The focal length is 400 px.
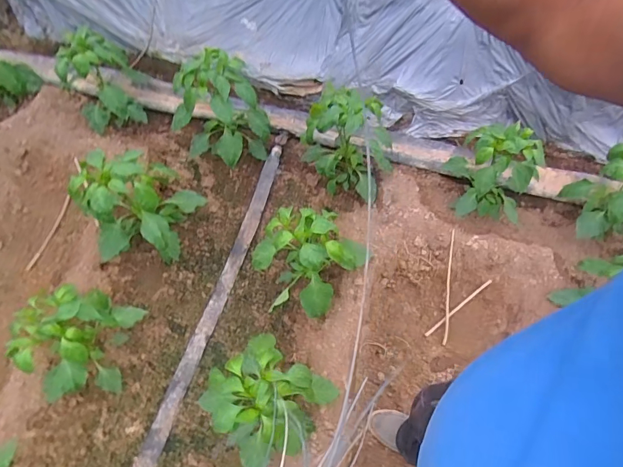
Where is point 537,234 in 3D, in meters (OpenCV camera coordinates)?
(0.938, 0.004, 1.574)

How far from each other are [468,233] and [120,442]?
4.370ft

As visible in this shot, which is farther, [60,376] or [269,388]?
[60,376]

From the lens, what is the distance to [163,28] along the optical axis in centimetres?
175.9

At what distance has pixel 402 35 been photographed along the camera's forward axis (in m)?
1.617

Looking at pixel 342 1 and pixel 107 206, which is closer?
pixel 107 206

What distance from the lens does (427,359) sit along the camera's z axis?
4.346ft

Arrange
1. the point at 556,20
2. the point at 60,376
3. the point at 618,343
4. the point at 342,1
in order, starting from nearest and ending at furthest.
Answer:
the point at 618,343, the point at 556,20, the point at 60,376, the point at 342,1

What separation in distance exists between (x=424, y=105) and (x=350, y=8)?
48.3cm

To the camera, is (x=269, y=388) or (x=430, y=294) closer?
(x=269, y=388)

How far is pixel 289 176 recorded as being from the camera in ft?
5.337

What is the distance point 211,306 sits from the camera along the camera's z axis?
144.3 cm

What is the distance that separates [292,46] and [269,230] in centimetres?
86.2

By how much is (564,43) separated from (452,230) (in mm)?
1210

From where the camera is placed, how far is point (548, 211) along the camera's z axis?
159.9 centimetres

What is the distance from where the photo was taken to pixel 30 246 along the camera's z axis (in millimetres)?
1550

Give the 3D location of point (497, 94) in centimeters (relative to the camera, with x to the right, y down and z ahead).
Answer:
(79.0, -59.0, 163.0)

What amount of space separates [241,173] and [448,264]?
0.883 meters

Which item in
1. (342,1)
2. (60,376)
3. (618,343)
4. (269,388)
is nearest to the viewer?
(618,343)

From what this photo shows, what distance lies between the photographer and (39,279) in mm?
1481

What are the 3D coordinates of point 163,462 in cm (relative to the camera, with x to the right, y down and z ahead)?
(-43.5, 68.3, 124.0)

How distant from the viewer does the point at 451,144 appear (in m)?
1.673

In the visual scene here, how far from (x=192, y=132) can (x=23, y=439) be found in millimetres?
1151
